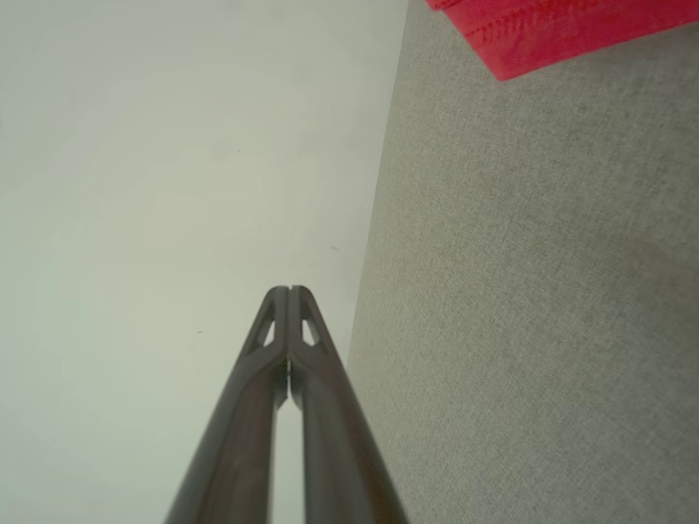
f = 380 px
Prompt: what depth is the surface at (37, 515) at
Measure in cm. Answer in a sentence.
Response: From the lens, the surface at (37, 515) is about 60.9 centimetres away.

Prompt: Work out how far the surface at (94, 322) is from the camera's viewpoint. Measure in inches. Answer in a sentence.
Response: From where the picture was taken, the surface at (94, 322) is about 20.6 inches away.

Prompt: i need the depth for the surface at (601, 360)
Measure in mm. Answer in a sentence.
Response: Relative to the camera, the surface at (601, 360) sits at a depth of 134 millimetres.

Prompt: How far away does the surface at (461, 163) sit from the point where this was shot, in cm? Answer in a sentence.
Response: The z-distance from the camera to the surface at (461, 163) is 22.1 centimetres.

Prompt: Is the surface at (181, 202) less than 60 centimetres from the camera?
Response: Yes

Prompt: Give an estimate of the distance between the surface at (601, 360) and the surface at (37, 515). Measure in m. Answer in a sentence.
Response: The surface at (601, 360) and the surface at (37, 515) are 0.914 metres apart.

